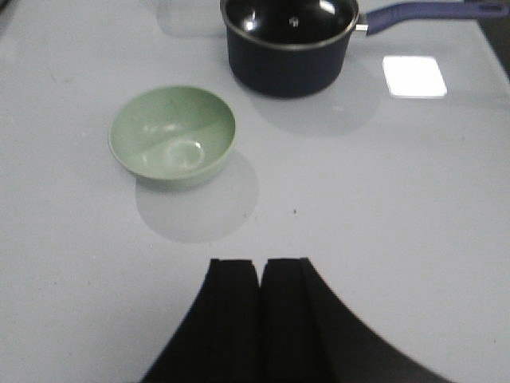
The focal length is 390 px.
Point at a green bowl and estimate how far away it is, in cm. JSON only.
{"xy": [172, 136], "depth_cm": 49.0}
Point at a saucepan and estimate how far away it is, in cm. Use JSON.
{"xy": [292, 55], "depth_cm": 45.7}
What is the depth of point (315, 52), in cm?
45.8
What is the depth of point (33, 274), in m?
0.386
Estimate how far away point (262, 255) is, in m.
0.401
